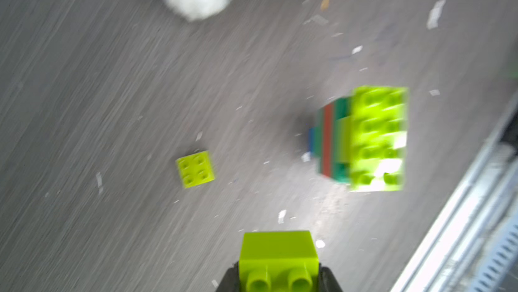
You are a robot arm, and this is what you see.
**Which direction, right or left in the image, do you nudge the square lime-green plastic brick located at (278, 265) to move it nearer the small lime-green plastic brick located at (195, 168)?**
left

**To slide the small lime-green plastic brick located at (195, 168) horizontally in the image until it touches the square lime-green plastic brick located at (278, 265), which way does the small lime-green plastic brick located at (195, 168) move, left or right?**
right

